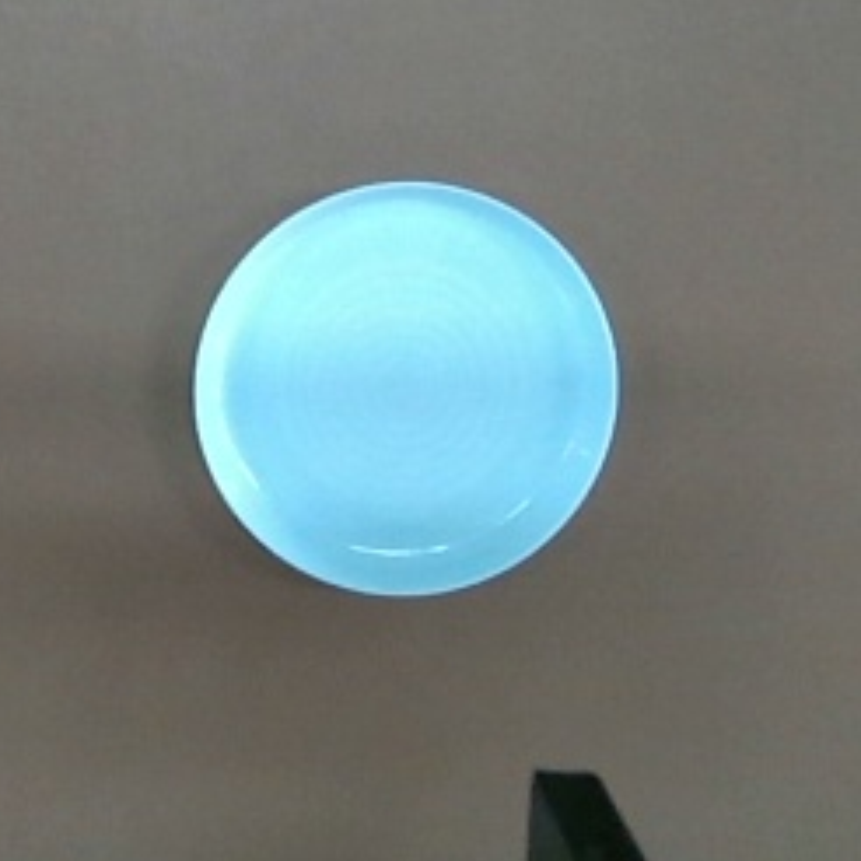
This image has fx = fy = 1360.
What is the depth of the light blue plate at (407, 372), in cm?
58.9
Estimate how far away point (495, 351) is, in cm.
59.9
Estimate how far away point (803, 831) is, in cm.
63.6
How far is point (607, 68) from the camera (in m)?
0.59
